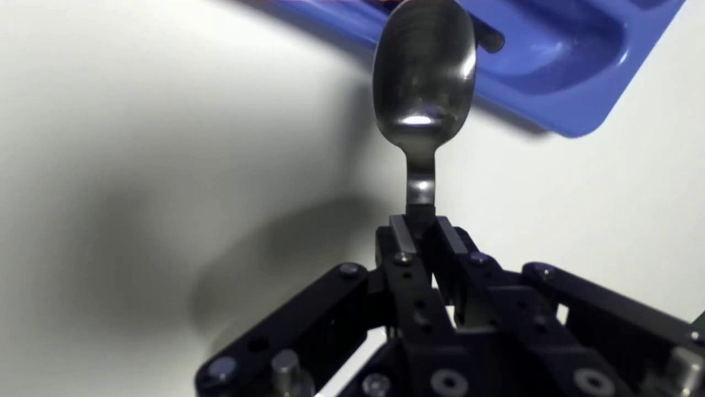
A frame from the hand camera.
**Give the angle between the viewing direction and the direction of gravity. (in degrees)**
29 deg

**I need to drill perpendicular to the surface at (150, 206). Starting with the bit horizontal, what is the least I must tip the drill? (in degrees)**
90 deg

